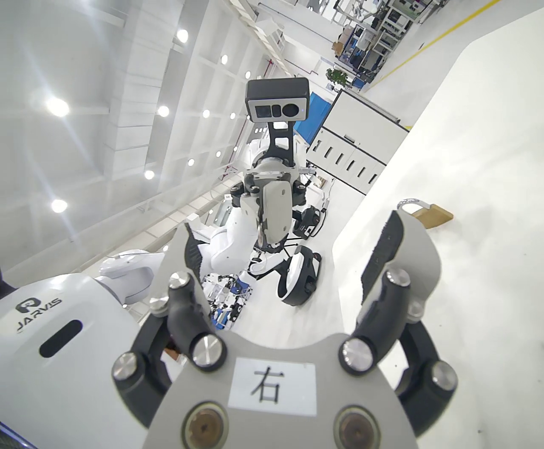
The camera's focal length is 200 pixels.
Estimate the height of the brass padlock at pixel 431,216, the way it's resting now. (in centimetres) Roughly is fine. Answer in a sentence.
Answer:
The brass padlock at pixel 431,216 rises 5 cm from the work surface.
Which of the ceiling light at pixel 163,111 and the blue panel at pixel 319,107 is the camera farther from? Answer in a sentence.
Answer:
Of the ceiling light at pixel 163,111 and the blue panel at pixel 319,107, the more distant from the viewpoint is the ceiling light.
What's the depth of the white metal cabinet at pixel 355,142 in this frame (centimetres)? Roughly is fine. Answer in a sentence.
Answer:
In camera coordinates, the white metal cabinet at pixel 355,142 has a depth of 217 cm.
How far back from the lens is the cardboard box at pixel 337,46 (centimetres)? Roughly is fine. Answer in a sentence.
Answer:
The cardboard box at pixel 337,46 is at a depth of 500 cm.
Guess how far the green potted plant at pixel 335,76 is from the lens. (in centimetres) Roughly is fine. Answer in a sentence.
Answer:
The scene depth at the green potted plant at pixel 335,76 is 557 cm.
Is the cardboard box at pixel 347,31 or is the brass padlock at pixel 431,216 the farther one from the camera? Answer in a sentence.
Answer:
Between the cardboard box at pixel 347,31 and the brass padlock at pixel 431,216, the object deeper in the scene is the cardboard box.
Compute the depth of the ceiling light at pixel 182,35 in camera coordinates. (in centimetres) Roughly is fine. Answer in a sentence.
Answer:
Measured from the camera, the ceiling light at pixel 182,35 is 328 cm away.
